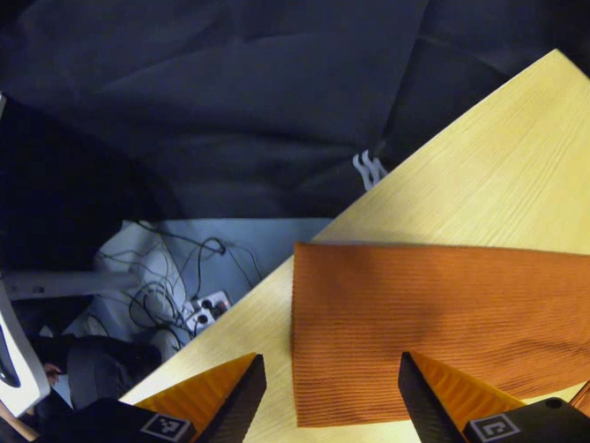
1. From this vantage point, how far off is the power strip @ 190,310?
31.3 in
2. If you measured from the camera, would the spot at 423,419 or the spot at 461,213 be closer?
the spot at 423,419
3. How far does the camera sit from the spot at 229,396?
3.6 in
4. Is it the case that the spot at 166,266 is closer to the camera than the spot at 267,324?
no
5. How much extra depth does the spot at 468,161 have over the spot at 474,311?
1.1 in
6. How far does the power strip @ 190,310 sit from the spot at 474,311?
32.3 in
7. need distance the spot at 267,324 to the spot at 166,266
31.3 in
